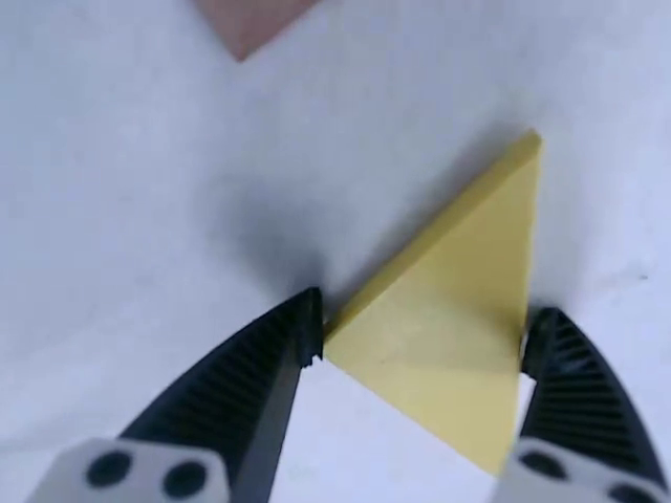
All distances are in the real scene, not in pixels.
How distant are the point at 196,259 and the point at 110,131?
3.8 cm

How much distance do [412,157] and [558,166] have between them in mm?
34

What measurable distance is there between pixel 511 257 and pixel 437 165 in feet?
0.101

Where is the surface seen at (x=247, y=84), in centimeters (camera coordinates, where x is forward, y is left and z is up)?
(10.9, 2.3, 3.9)

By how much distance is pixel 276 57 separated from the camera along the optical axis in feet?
0.346

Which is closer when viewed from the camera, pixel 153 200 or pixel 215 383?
pixel 215 383

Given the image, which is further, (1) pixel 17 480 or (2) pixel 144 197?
(1) pixel 17 480

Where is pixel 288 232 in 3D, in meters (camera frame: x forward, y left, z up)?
(0.124, 0.015, 0.005)

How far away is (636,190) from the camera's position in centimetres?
11.3

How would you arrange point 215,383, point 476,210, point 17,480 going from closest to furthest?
point 215,383 < point 476,210 < point 17,480

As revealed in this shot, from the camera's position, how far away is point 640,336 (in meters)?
0.131

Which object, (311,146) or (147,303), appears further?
(147,303)

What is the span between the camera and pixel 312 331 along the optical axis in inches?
4.89

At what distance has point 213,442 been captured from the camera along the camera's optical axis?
0.272ft

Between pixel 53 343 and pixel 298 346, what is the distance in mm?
85

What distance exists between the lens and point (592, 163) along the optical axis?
0.364ft

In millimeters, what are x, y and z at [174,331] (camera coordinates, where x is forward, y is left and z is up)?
(141, 51, -24)

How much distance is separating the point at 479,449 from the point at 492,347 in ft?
0.143

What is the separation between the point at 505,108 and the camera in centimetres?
10.7

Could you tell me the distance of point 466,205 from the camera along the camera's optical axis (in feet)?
0.385

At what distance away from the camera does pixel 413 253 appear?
0.410 ft

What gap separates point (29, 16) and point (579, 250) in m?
0.142

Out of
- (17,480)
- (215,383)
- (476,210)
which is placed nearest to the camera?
(215,383)
